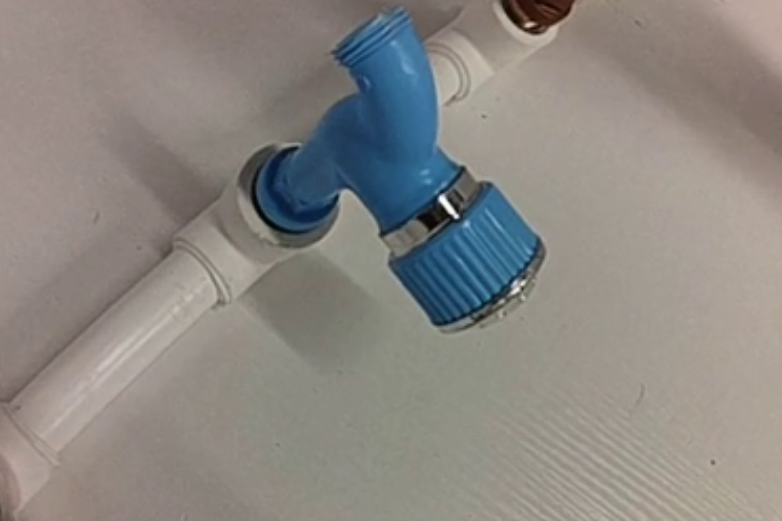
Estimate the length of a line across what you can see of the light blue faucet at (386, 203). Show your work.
Actual size ≈ 6.9 cm
Edges: (331, 110), (460, 328)
Size in pixels = sqrt((460 - 331)^2 + (328 - 110)^2) = 253 px
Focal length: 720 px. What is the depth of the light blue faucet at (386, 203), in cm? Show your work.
Distance = focal length * actual size / size in pixels = 720 * 6.9 / 253 = 19.6 cm
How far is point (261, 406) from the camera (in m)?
0.263
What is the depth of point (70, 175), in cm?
27.5
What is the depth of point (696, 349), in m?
0.328
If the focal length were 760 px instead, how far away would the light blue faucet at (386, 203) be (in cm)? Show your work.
Distance = focal length * actual size / size in pixels = 760 * 6.9 / 253 = 20.7 cm
